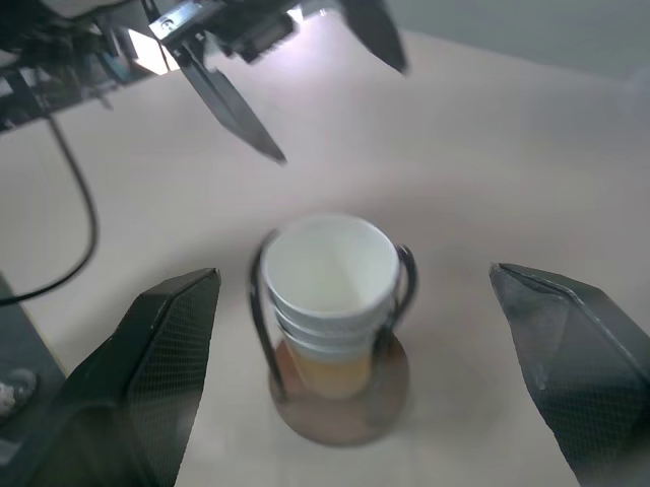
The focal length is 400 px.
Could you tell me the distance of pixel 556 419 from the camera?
0.249ft

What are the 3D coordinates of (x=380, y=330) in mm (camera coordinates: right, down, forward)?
(31, 45, 207)

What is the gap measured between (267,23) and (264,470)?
26.5 centimetres

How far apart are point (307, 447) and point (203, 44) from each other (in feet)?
0.82

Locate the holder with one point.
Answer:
(346, 406)

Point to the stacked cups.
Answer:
(331,274)

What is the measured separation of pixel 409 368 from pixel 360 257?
131 mm

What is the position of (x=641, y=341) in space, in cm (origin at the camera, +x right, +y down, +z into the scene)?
(5.1, 1.6, 6.3)

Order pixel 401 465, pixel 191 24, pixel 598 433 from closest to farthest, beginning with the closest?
pixel 598 433
pixel 191 24
pixel 401 465

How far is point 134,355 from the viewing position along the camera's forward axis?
0.06 meters

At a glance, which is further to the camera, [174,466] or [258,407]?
[258,407]

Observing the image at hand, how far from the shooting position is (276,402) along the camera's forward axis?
286 mm

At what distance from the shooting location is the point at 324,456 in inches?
10.31

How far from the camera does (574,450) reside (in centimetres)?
7.1

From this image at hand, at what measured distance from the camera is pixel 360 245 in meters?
0.20

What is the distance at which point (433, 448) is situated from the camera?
25.6 centimetres

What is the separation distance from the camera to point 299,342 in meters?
0.21

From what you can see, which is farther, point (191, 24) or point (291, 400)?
point (291, 400)
